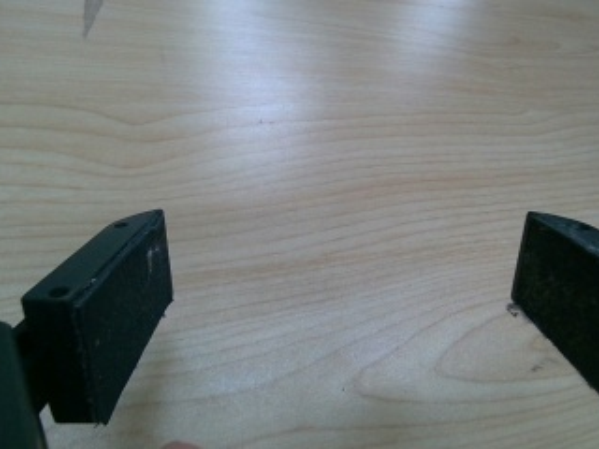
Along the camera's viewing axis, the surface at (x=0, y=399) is 0.048 m out.
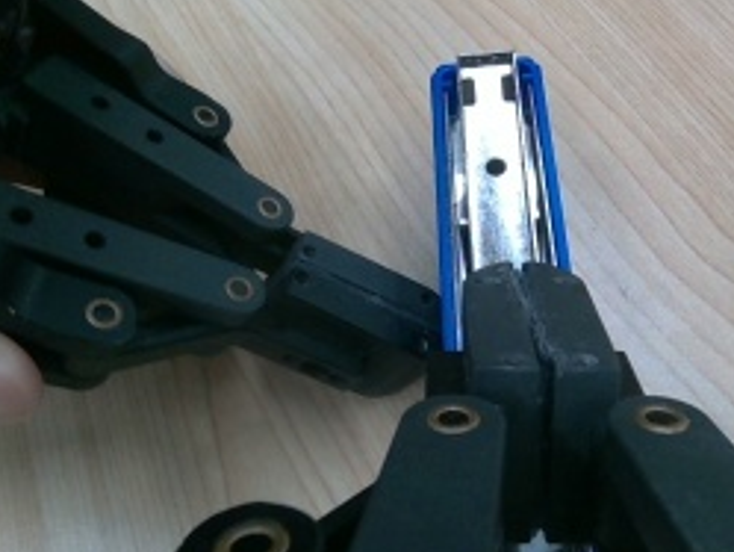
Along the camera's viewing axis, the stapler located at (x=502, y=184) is 0.111 m out.
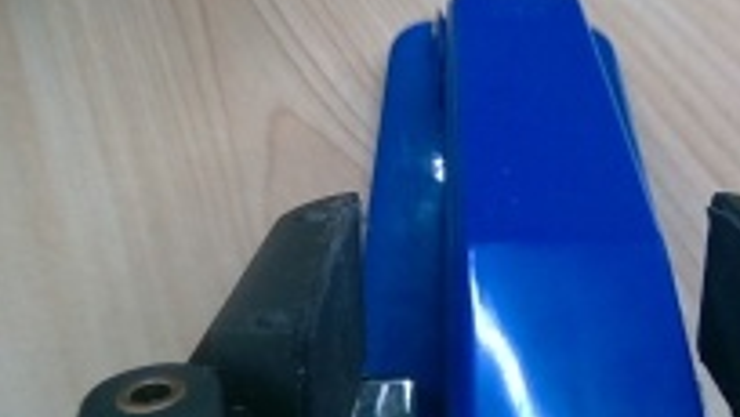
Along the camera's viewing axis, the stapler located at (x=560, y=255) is 0.076 m out.
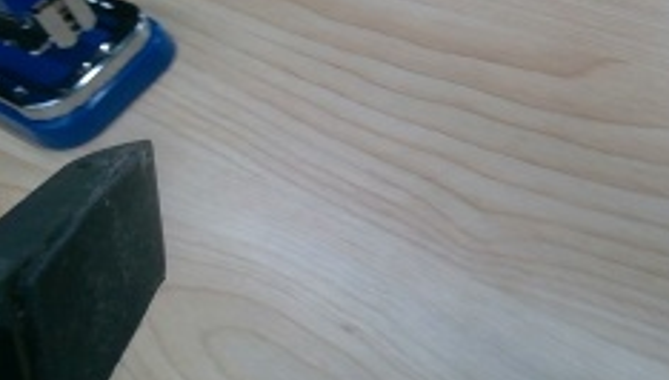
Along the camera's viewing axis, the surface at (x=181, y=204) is 0.184 m out.
